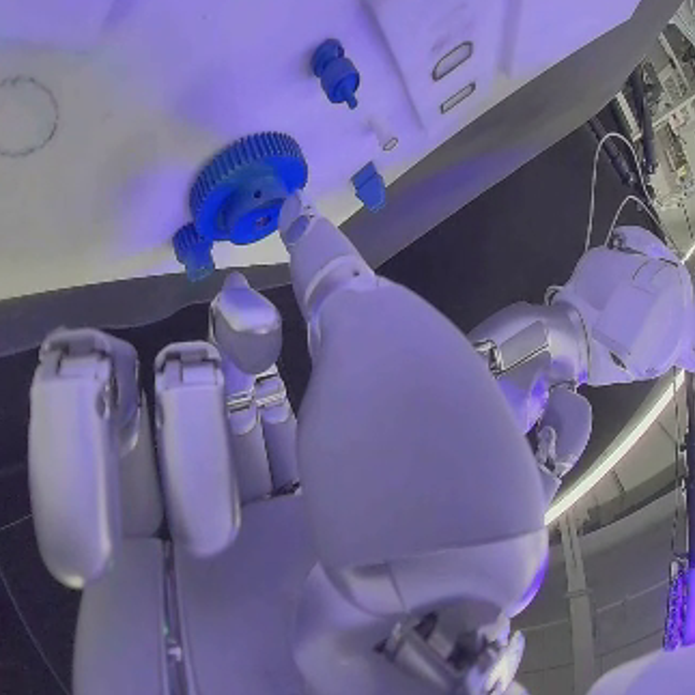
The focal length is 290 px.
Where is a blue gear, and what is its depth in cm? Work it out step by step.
Position in the image: (237, 196)
Edge pixels: (201, 236), (294, 143)
Size in the image = sqrt((294 - 201)^2 + (236 - 143)^2) = 132 px
Physical size ≈ 5.6 cm
Distance = focal length * physical size / size in the image = 290 * 5.6 / 132 = 12.3 cm
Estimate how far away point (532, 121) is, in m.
0.265
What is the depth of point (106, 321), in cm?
17.2
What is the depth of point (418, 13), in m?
0.080
